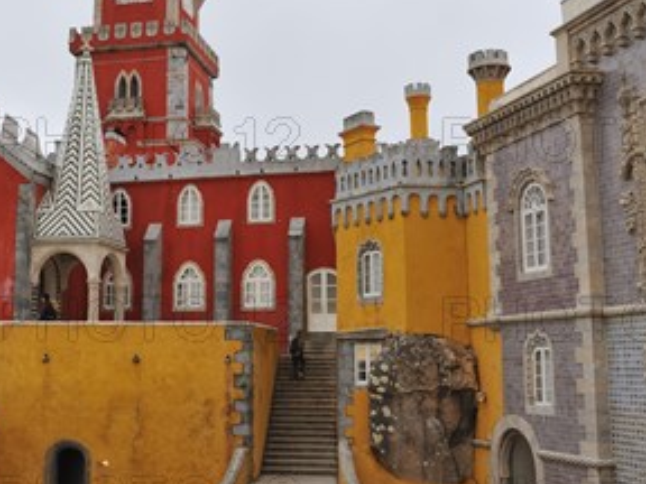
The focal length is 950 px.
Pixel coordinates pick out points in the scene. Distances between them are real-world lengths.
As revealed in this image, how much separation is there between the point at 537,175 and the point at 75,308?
1605cm

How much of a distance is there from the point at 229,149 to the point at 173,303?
5384 mm

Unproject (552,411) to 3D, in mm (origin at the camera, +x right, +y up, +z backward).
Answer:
(4440, -3292, -19340)

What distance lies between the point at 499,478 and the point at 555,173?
7.01 meters

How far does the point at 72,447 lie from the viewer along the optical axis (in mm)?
21287

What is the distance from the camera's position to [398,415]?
22.5 meters

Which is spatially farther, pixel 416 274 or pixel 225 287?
pixel 225 287

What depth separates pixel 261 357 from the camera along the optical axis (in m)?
23.2

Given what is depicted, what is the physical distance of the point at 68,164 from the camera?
27.0m

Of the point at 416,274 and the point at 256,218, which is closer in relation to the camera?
the point at 416,274

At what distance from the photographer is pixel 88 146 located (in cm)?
2745

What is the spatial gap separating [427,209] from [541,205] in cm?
398

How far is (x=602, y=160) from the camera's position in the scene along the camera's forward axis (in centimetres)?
1818

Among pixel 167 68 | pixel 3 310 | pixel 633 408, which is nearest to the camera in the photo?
pixel 633 408

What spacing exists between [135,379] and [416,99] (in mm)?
11028

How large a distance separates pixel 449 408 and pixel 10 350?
1027 centimetres

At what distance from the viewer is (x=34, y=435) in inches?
834

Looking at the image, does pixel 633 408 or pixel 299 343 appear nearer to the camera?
pixel 633 408

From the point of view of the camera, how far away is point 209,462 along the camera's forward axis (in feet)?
70.2

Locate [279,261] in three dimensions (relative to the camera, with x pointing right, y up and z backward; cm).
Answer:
(-142, -60, -3030)

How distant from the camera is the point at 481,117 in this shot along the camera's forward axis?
858 inches

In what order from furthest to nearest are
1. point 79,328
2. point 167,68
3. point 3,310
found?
point 167,68 → point 3,310 → point 79,328

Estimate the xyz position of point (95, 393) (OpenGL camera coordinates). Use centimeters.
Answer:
(-518, -345, -2131)
